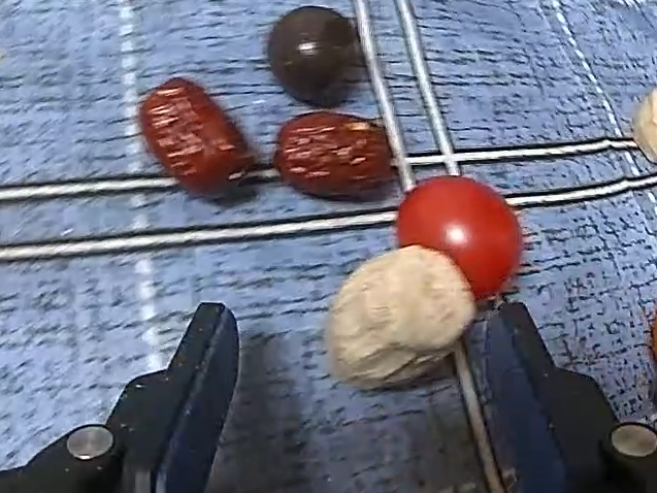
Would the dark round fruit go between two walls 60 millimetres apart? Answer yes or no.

yes

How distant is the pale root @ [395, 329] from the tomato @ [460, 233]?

approx. 30 millimetres

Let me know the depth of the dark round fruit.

approx. 168 millimetres

